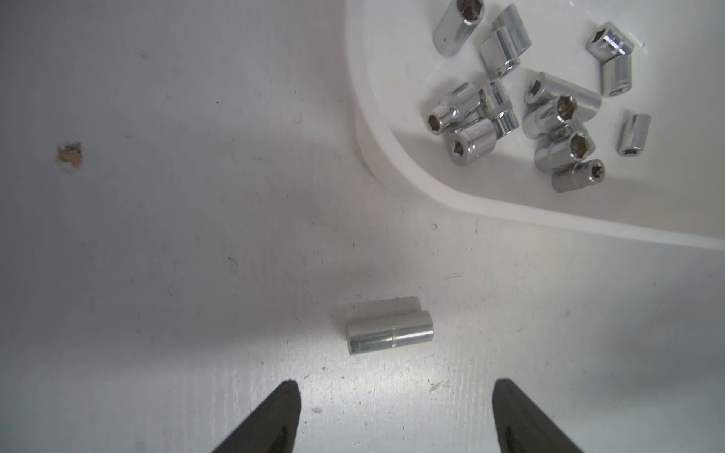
### If we want the gripper farther from the short chrome steel socket at <580, 175>, do we nudge it right or left?
Left

### gripper close to the silver socket at <635, 131>: should it move right or left to line up?
Right

### Down or up in the image: which way moves the gripper toward the silver socket at <635, 131>?
Up

